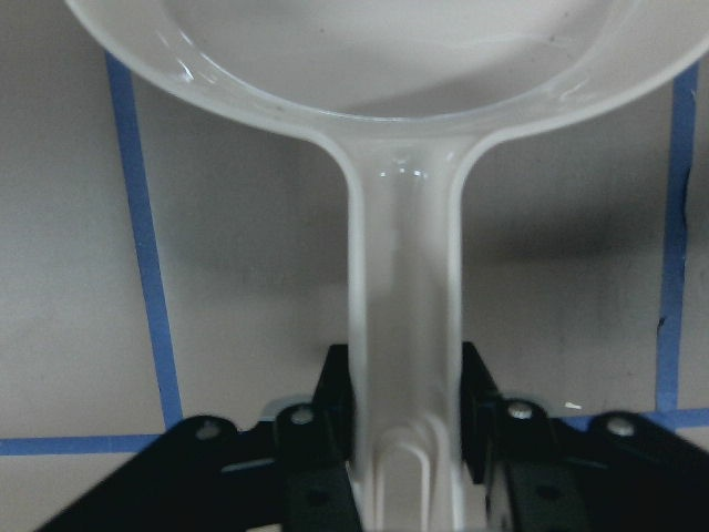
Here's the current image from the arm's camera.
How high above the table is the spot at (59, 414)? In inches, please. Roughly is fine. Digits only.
0
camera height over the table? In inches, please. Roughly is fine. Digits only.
9
